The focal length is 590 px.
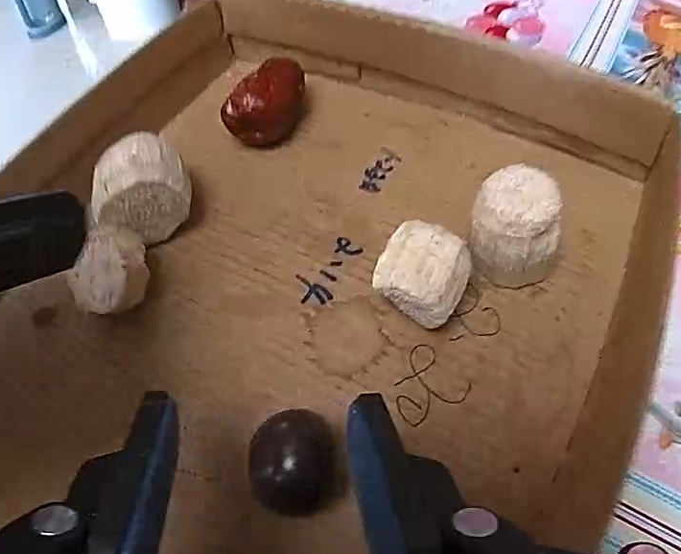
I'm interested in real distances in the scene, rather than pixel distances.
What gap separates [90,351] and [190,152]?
94mm

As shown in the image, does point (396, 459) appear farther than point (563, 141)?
No

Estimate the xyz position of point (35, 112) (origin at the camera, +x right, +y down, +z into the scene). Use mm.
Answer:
(-905, -495, 1549)

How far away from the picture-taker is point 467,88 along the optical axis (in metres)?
0.218

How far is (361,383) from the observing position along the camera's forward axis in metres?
0.166

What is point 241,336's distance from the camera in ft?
0.581

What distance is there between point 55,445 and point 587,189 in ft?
0.658

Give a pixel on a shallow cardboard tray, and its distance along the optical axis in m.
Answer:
(650, 205), 0.183 m

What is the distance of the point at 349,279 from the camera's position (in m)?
0.186

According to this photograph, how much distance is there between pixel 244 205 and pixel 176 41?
0.289 ft

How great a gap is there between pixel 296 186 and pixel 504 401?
106mm

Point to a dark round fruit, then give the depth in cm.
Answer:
(292, 459), 13.2 cm

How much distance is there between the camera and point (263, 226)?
20.2 cm

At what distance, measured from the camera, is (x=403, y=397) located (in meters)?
0.163

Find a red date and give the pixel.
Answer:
(263, 100)

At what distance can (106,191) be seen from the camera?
17.9 centimetres

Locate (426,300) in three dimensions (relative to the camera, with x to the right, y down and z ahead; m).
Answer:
(0.023, 0.006, 0.158)

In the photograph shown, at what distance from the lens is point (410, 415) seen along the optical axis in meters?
0.159

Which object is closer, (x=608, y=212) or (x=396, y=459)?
(x=396, y=459)

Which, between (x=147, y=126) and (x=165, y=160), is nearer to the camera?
(x=165, y=160)
